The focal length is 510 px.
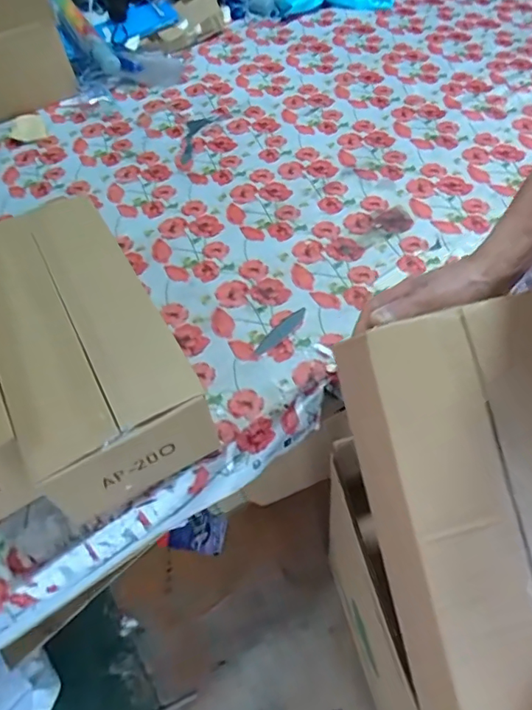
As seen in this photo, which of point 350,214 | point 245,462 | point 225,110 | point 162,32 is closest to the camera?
point 245,462

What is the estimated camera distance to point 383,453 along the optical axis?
528 mm

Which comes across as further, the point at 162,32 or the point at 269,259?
the point at 162,32

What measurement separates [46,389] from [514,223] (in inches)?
28.55

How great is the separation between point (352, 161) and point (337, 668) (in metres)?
1.037

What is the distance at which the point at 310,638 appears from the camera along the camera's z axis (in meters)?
1.144

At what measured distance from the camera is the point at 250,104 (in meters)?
1.024

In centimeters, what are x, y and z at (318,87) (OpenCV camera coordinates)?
(11.1, -56.4, 104.2)

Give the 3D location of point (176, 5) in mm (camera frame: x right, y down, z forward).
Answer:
(-208, -814, 1153)

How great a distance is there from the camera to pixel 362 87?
40.80 inches

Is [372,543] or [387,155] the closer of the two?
[372,543]

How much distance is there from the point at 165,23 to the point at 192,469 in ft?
3.551

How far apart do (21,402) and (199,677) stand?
729mm

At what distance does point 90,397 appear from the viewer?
34.67 inches

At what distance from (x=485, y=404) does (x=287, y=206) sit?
1.638 feet

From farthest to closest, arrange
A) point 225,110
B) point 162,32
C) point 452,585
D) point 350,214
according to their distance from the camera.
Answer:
point 162,32 > point 225,110 > point 350,214 > point 452,585

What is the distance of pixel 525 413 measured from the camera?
428 mm

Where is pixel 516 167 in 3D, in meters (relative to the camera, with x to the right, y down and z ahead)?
(0.419, -0.313, 0.822)

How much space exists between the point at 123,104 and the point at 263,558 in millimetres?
1074

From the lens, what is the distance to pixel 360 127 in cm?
94.1

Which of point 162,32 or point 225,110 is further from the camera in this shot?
point 162,32

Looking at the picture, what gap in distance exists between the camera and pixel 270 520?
128.6cm

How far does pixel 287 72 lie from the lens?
3.634ft
